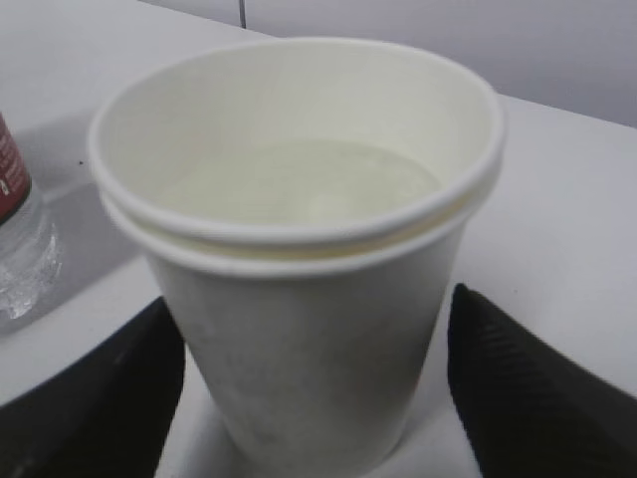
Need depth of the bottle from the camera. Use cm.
17.0 cm

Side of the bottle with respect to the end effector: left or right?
left

